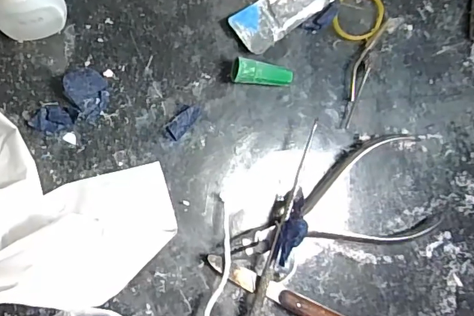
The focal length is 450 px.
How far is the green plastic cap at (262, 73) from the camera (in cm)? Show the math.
Edges: (231, 68), (292, 80)
Actual span ≈ 3.5 cm
Apparent span = √((292 - 231)² + (80 - 68)²) = 62 px
Distance from the camera = focal length · actual span / apparent span = 450 · 3.5 / 62 = 25.4 cm
